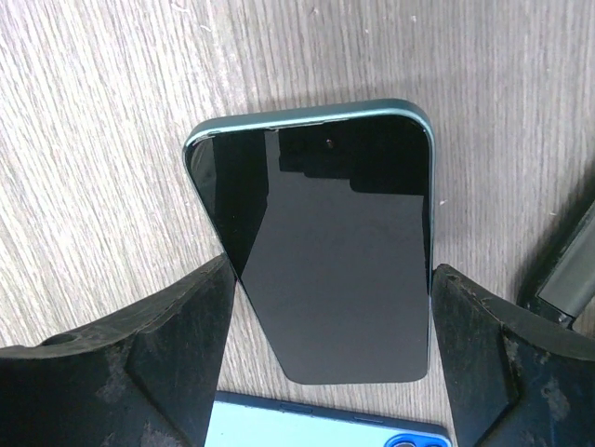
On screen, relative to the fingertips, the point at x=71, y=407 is lower.
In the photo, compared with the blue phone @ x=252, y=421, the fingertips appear higher.
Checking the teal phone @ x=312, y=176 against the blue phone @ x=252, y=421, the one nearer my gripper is the teal phone.
